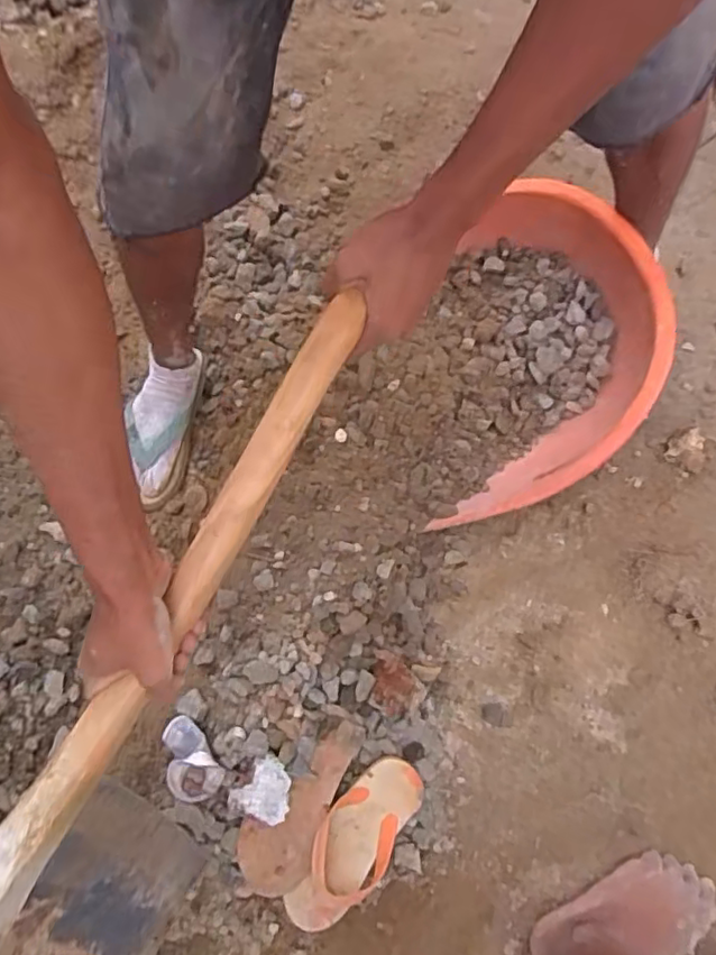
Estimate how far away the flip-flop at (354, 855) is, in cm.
81.7
